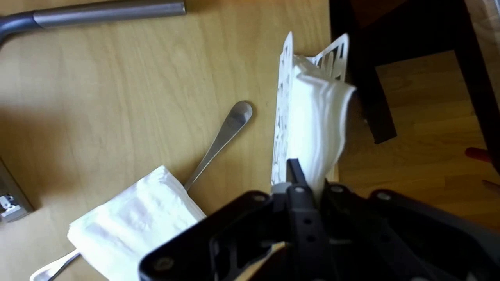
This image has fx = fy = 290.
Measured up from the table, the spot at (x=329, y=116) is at 0.196 metres.
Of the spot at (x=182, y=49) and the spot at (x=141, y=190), the spot at (x=182, y=49) is lower.
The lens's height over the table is 0.343 metres.
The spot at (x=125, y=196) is 0.030 metres above the table.
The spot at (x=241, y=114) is 0.000 metres above the table.
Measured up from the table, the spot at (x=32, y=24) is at 0.022 metres.
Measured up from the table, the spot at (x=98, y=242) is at 0.023 metres.
